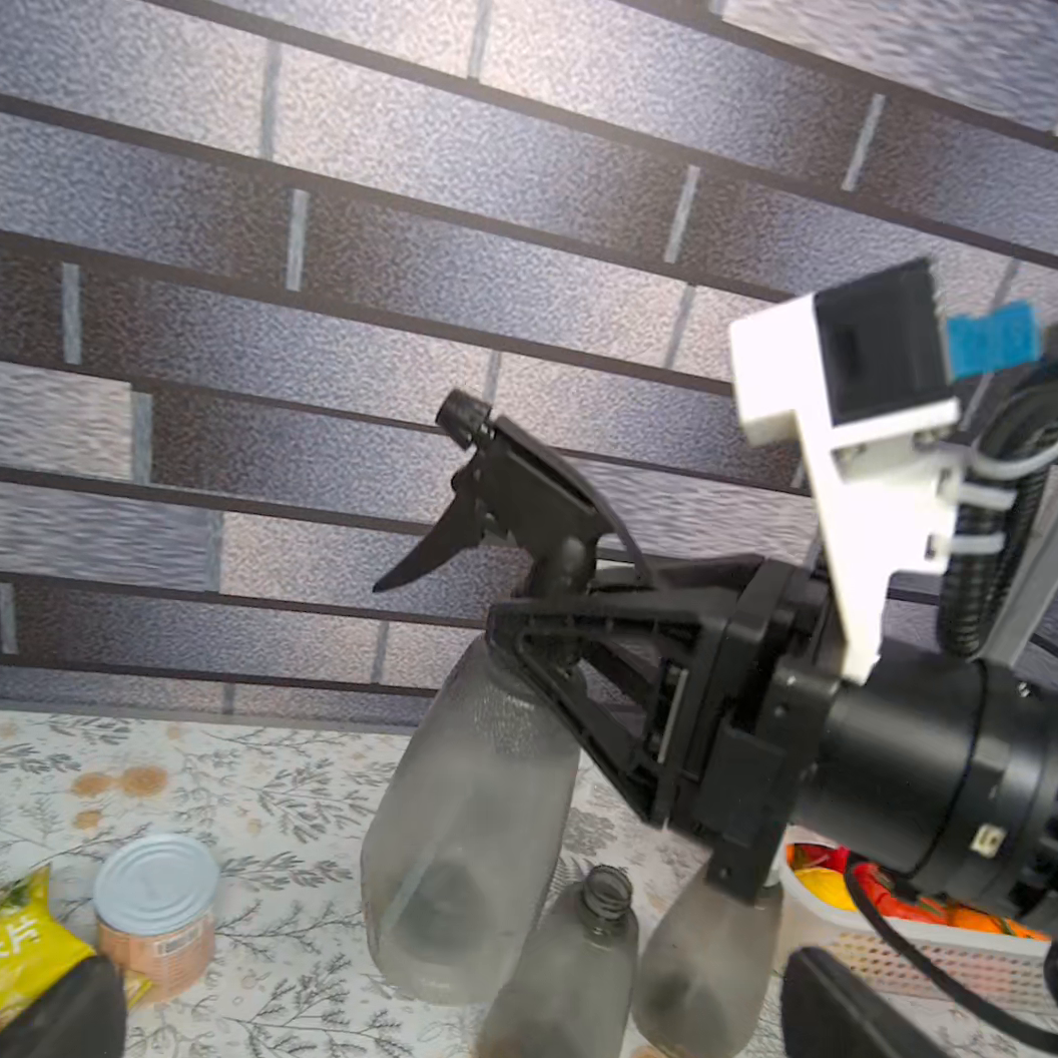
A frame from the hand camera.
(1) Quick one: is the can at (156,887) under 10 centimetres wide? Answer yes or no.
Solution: Yes.
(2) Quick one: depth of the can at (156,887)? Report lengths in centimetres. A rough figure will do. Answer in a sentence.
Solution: Relative to the camera, the can at (156,887) sits at a depth of 42 centimetres.
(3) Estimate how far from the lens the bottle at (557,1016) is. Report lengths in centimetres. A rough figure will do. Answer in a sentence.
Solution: The bottle at (557,1016) lies at roughly 37 centimetres from the camera.
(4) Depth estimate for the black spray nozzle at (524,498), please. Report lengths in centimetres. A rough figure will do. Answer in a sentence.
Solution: The estimated depth of the black spray nozzle at (524,498) from the camera is 21 centimetres.
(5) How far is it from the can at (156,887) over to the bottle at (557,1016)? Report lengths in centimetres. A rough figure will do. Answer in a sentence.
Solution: The actual distance between the can at (156,887) and the bottle at (557,1016) is close to 25 centimetres.
